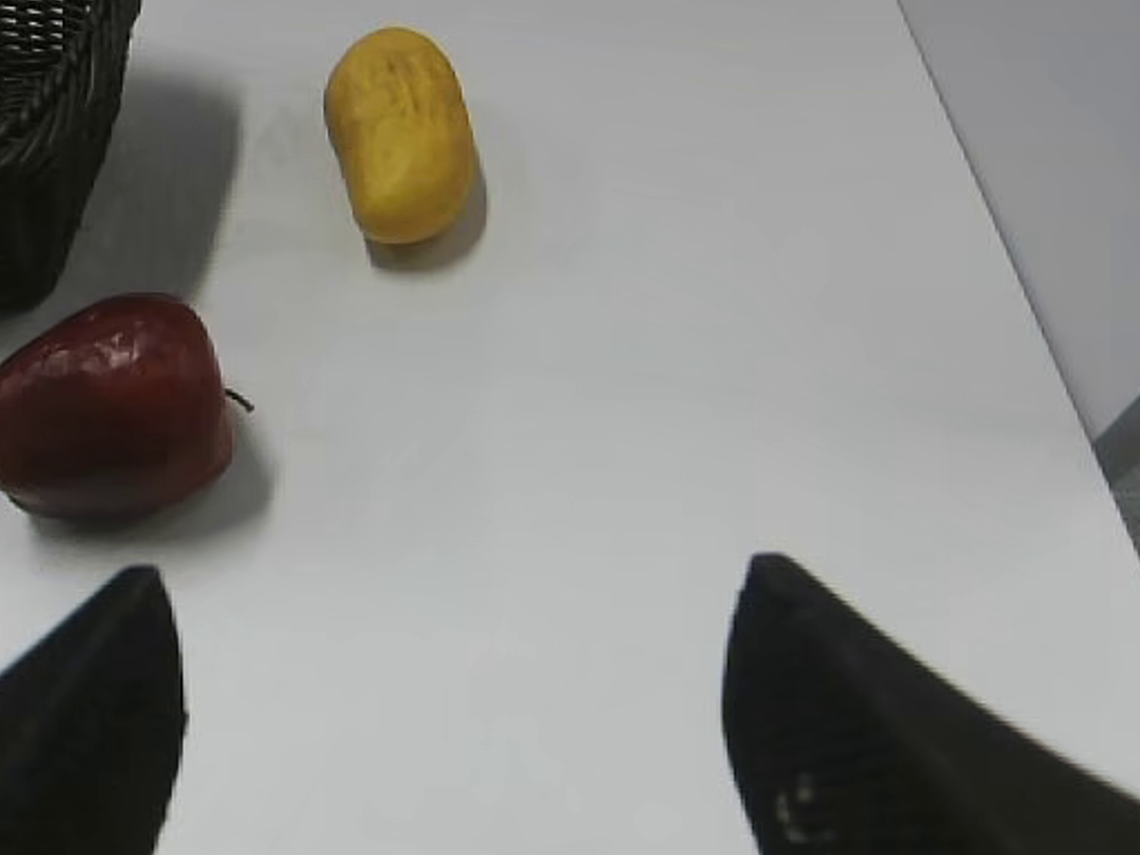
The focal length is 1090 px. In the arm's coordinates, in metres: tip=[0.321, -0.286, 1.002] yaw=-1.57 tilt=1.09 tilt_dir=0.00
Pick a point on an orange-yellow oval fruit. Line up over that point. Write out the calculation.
Orange-yellow oval fruit: at (400, 132)
Spot straight below the gripper: below the picture
Error right in the picture ≈ -0.019 m
Error up in the picture ≈ 0.309 m
Picture right, in the arm's axes = (cos(yaw), sin(yaw)) = (cos(-1.57), sin(-1.57)) = (0.001, -1.000)
Picture up, in the arm's axes = (-sin(yaw), cos(yaw)) = (1.000, 0.001)
Move = error right × picture right + error up × picture up = -0.019 × (0.001, -1.000) + 0.309 × (1.000, 0.001) = (0.309, 0.019) m
Goal = tip + move = (0.321, -0.286) + (0.309, 0.019) = (0.630, -0.267) m
Distance to move = √(0.309² + 0.019²) = 0.310 m
Lined up before moving (within 0.02 m)? 0.310 ≥ 0.02, so no
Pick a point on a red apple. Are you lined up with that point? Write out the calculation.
Red apple: at (105, 409)
Spot straight below the gripper: below the picture
Error right in the picture ≈ -0.105 m
Error up in the picture ≈ 0.157 m
Picture right, in the arm's axes = (cos(yaw), sin(yaw)) = (cos(-1.57), sin(-1.57)) = (0.001, -1.000)
Picture up, in the arm's axes = (-sin(yaw), cos(yaw)) = (1.000, 0.001)
Move = error right × picture right + error up × picture up = -0.105 × (0.001, -1.000) + 0.157 × (1.000, 0.001) = (0.157, 0.105) m
Goal = tip + move = (0.321, -0.286) + (0.157, 0.105) = (0.478, -0.181) m
Distance to move = √(0.157² + 0.105²) = 0.189 m
Lined up (within 0.02 m)? 0.189 ≥ 0.02, so no
